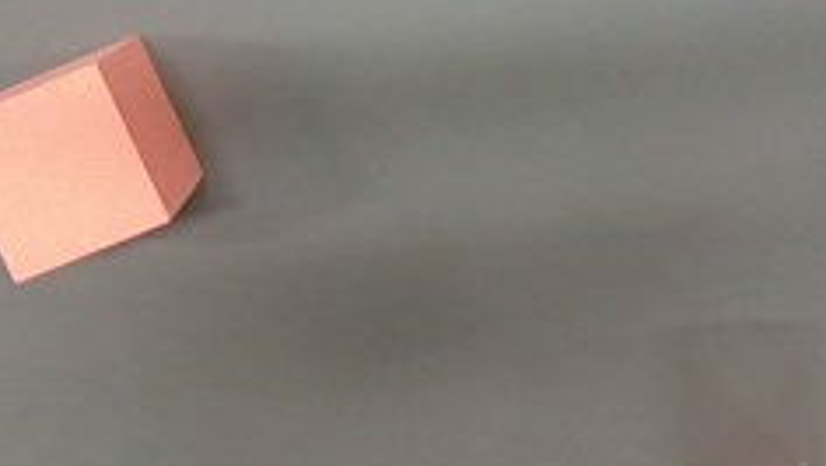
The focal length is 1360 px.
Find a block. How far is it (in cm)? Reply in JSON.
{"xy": [78, 162], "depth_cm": 45.4}
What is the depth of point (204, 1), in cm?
50.7
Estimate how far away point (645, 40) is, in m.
0.51
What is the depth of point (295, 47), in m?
0.51
